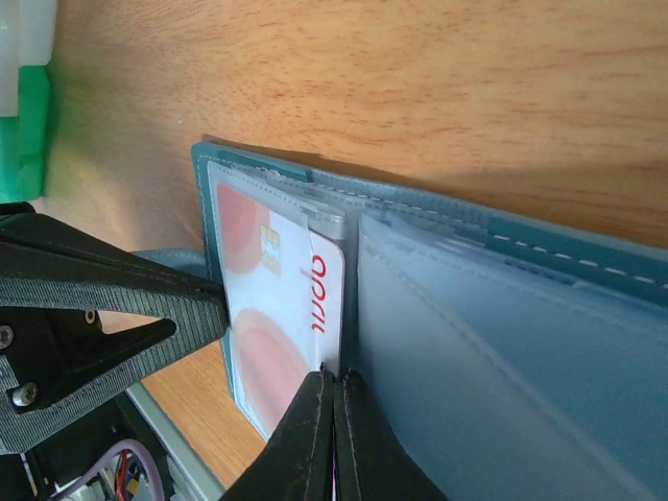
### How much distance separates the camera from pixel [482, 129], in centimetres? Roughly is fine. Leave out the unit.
6

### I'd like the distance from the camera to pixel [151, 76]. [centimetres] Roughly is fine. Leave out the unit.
14

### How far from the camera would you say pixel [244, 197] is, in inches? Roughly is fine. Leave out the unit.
4

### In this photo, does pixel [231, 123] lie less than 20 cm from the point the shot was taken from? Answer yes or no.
Yes.

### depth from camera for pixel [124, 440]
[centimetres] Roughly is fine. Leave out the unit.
35

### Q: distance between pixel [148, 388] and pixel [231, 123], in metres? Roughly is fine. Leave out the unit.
0.26

